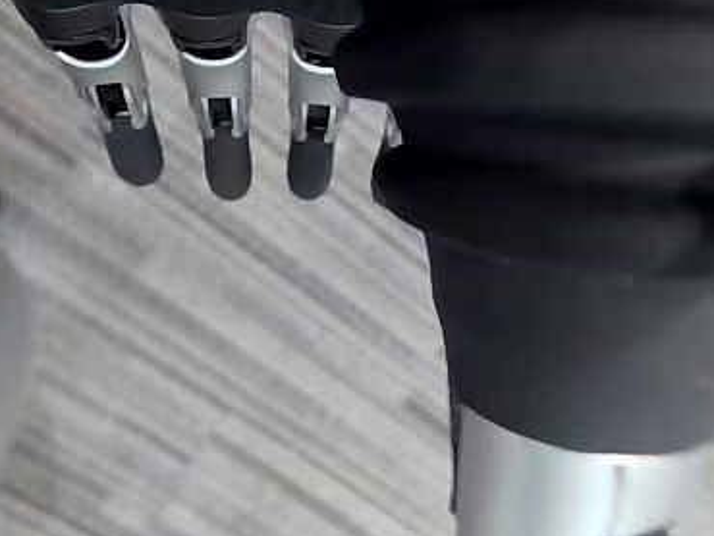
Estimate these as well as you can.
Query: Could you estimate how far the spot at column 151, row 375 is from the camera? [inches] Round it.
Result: approximately 24 inches
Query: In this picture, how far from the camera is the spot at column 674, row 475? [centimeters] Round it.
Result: approximately 9 centimeters
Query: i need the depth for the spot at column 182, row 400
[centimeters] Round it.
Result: approximately 63 centimeters
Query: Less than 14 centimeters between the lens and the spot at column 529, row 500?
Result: yes
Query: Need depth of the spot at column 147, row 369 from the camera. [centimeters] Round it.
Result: approximately 61 centimeters
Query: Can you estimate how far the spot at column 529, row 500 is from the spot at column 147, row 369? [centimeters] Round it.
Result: approximately 58 centimeters
